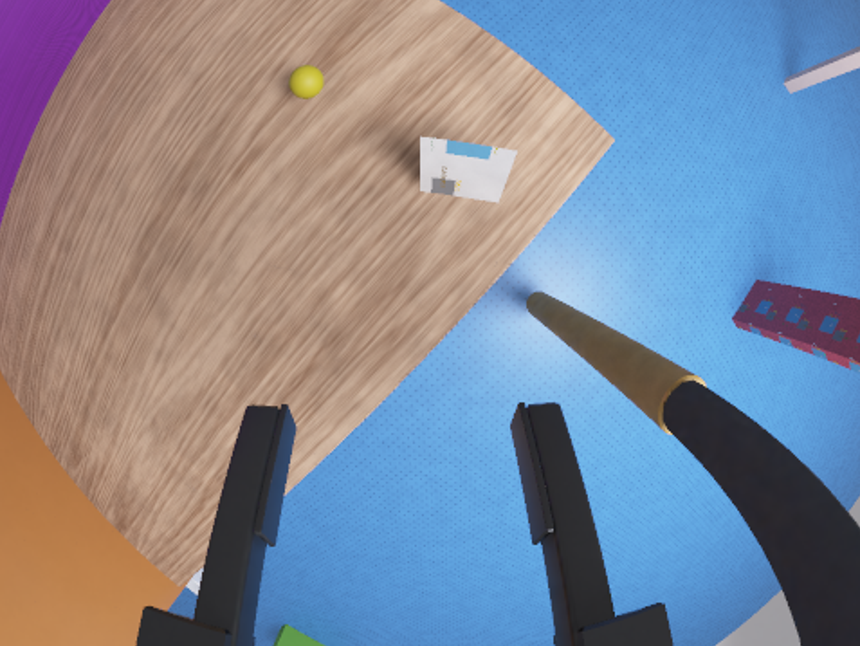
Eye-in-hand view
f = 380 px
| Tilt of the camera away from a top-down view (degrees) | 12° |
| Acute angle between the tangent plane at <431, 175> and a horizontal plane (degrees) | 65° |
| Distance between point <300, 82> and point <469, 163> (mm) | 217 millimeters |
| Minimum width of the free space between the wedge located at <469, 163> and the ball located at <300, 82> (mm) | 149 millimeters |
